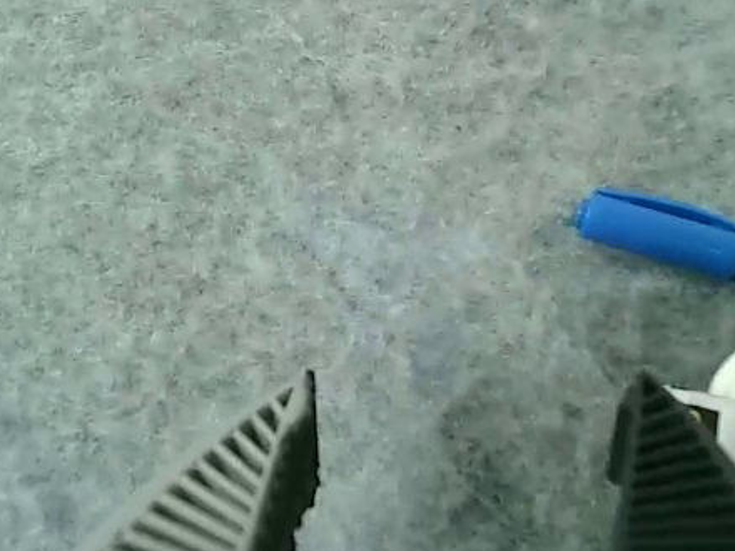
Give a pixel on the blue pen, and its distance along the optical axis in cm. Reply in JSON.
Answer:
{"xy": [672, 237], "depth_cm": 17.7}

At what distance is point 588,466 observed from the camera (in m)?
0.165

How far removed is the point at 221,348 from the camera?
186 mm

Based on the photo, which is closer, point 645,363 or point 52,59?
point 645,363

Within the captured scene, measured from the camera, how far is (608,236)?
180mm

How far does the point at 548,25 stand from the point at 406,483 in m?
0.130

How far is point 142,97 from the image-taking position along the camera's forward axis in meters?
0.219

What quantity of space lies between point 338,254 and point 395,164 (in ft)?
0.095

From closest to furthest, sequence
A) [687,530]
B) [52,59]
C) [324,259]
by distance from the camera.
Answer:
[687,530] → [324,259] → [52,59]

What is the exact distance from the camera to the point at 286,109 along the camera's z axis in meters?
0.211

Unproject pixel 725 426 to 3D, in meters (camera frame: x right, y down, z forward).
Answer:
(0.068, 0.029, 0.141)

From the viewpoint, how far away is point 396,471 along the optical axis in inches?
6.66

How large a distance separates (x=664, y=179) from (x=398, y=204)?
0.066 metres

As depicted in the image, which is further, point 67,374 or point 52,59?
point 52,59

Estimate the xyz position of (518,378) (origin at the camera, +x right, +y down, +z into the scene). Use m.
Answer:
(0.035, 0.024, 0.174)

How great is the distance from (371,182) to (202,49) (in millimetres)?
69

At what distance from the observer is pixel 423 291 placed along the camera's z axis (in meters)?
0.184

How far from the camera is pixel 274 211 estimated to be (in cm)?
19.8
